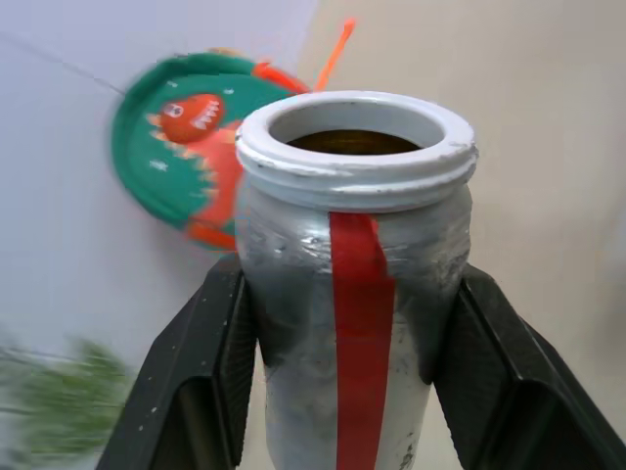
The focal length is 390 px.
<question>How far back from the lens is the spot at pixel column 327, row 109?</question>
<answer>7.7 centimetres</answer>
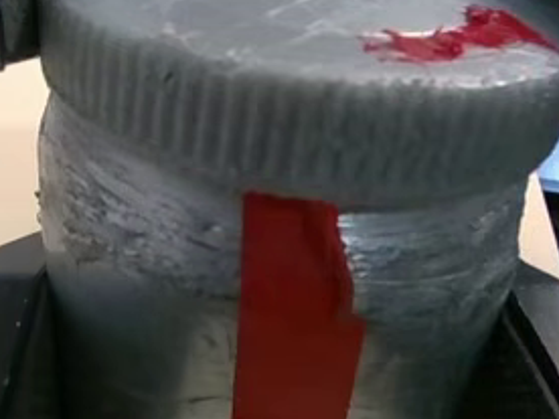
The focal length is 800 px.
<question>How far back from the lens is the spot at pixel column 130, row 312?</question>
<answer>6.5 centimetres</answer>
